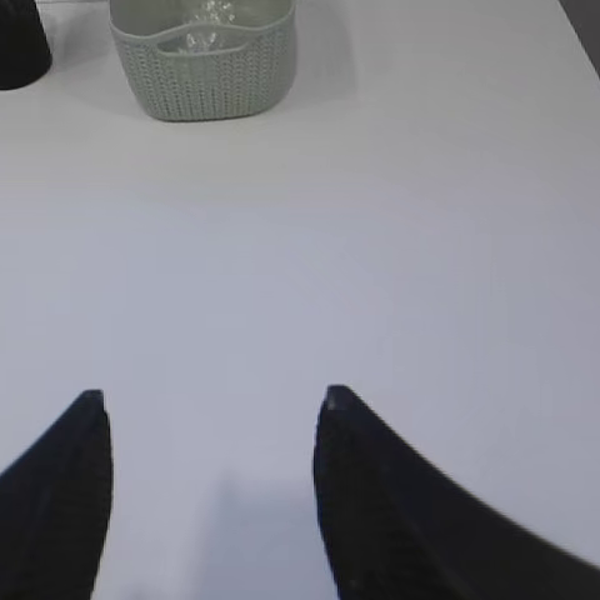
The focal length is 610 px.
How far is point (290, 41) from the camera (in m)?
0.50
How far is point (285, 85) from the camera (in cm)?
54.1
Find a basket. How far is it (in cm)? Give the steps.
Pixel: (203, 64)
Opposite edges: (120, 61), (295, 61)
Span in the image = 295 - 120 = 175 px
Actual span ≈ 14.7 cm
Distance = focal length × actual span / span in the image = 610 × 14.7 / 175 = 51.2 cm
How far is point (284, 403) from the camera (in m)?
0.38
